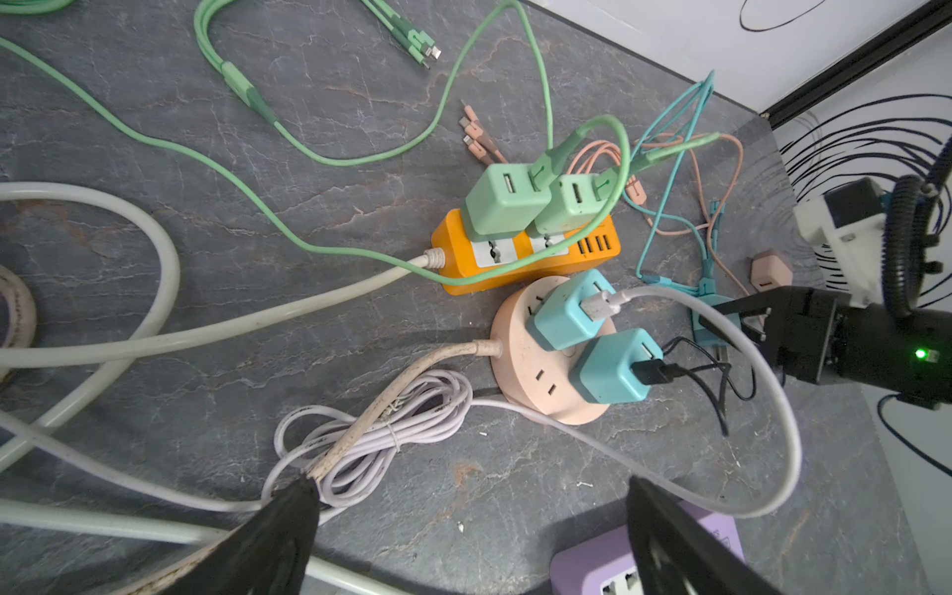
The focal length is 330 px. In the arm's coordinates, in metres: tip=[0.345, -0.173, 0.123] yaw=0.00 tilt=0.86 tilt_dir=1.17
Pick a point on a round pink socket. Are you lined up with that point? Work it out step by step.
Round pink socket: pixel (520, 365)
Going straight down, the gripper lands at: (391, 456)
Gap right in the image ≈ 0.078 m
Gap up in the image ≈ 0.049 m
Image right, in the arm's axes = (cos(yaw), sin(yaw)) = (cos(0.00), sin(0.00)) = (1.000, 0.000)
Image up, in the arm's axes = (-sin(yaw), cos(yaw)) = (0.000, 1.000)
Move = gap right × image right + gap up × image up = 0.078 × (1.000, 0.000) + 0.049 × (0.000, 1.000) = (0.078, 0.049) m
New position = tip + move = (0.345, -0.173) + (0.078, 0.049) = (0.423, -0.124) m
Length of the move = √(0.078² + 0.049²) = 0.092 m
Lined up (within 0.02 m)? 0.092 ≥ 0.02, so no
